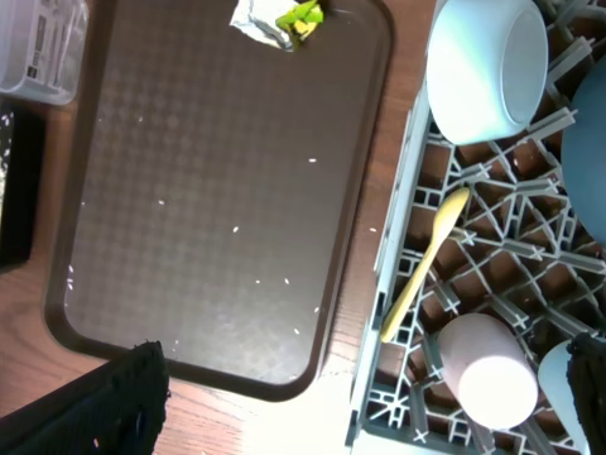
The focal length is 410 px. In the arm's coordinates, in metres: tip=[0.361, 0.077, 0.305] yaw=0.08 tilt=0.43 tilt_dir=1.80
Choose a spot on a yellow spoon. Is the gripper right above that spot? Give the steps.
Yellow spoon: pixel (452, 207)
Where the gripper would land: (380, 271)
Gap right in the picture ≈ 0.062 m
Gap up in the picture ≈ 0.051 m
Picture right, in the arm's axes = (cos(yaw), sin(yaw)) = (cos(0.08), sin(0.08)) = (0.997, 0.080)
Picture up, in the arm's axes = (-sin(yaw), cos(yaw)) = (-0.080, 0.997)
Move = gap right × picture right + gap up × picture up = 0.062 × (0.997, 0.080) + 0.051 × (-0.080, 0.997) = (0.058, 0.056) m
Goal = tip + move = (0.361, 0.077) + (0.058, 0.056) = (0.419, 0.133) m
Length of the move = √(0.058² + 0.056²) = 0.081 m
Lined up (within 0.02 m)? 0.081 ≥ 0.02, so no
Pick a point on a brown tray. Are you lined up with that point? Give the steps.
Brown tray: pixel (227, 121)
Where the gripper would land: (380, 271)
Gap right in the picture ≈ -0.155 m
Gap up in the picture ≈ 0.139 m
Picture right, in the arm's axes = (cos(yaw), sin(yaw)) = (cos(0.08), sin(0.08)) = (0.997, 0.080)
Picture up, in the arm's axes = (-sin(yaw), cos(yaw)) = (-0.080, 0.997)
Move = gap right × picture right + gap up × picture up = -0.155 × (0.997, 0.080) + 0.139 × (-0.080, 0.997) = (-0.166, 0.126) m
Goal = tip + move = (0.361, 0.077) + (-0.166, 0.126) = (0.195, 0.203) m
Length of the move = √((-0.166)² + 0.126²) = 0.208 m
Lined up (within 0.02 m)? 0.208 ≥ 0.02, so no
